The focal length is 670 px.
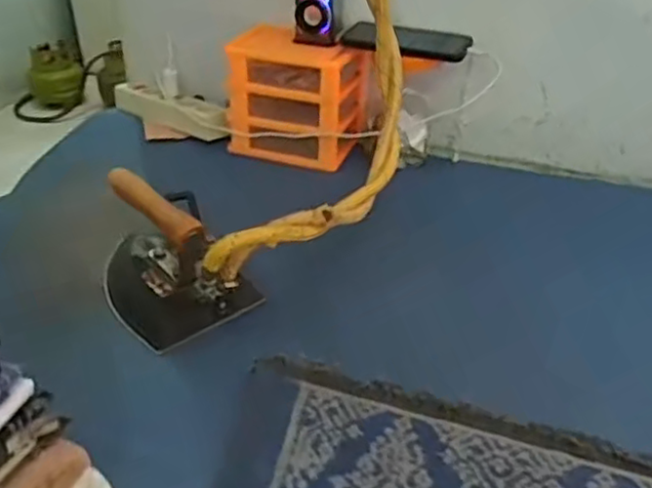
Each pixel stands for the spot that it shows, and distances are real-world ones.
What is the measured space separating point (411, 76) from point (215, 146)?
12.12 inches

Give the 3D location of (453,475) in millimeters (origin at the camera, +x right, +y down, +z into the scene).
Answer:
(104, 190, 547)

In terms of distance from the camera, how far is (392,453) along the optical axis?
56.5 centimetres

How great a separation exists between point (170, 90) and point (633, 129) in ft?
2.286

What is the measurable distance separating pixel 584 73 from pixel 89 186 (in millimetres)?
701

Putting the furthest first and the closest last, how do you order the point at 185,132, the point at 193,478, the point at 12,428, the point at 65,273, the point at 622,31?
the point at 185,132
the point at 622,31
the point at 65,273
the point at 193,478
the point at 12,428

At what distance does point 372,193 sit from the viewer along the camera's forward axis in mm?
790

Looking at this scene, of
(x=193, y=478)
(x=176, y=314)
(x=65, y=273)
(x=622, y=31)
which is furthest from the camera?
(x=622, y=31)

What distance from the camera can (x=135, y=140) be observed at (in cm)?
102.4

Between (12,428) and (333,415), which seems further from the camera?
(333,415)

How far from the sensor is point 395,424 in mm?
589

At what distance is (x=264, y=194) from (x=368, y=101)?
8.25 inches

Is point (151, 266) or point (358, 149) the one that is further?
point (358, 149)

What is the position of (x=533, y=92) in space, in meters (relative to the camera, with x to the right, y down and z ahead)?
(0.299, -0.219, 0.962)

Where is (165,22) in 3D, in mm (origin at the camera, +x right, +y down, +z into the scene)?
(-377, -519, 1565)

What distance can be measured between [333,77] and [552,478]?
56.5 cm

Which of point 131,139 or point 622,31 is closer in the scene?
point 622,31

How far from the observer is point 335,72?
0.887 m

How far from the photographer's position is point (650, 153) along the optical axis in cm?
93.6

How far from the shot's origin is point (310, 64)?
2.927ft

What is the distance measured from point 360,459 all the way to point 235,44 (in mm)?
609

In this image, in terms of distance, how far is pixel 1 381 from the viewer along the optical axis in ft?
1.422

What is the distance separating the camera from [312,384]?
0.617m
